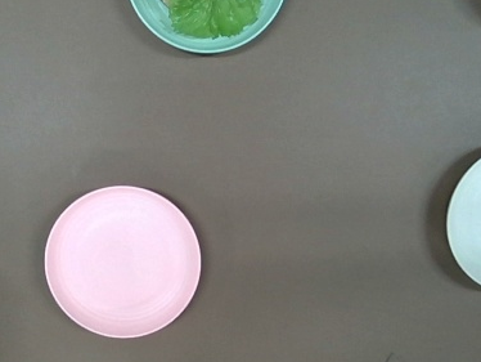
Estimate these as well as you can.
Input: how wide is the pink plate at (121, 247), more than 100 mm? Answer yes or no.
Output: Yes.
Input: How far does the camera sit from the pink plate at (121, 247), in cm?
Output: 65.4
